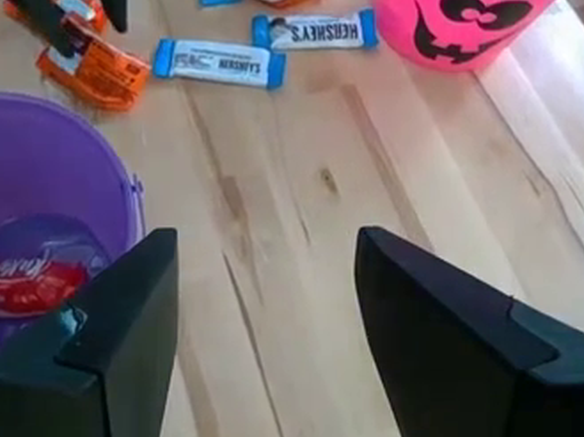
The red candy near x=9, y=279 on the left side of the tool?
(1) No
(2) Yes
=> 2
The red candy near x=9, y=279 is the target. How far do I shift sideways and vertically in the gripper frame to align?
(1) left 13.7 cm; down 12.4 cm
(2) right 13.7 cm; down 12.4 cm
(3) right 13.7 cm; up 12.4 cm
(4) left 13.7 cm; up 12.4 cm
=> 1
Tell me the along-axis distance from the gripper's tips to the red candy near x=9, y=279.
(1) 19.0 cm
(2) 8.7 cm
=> 1
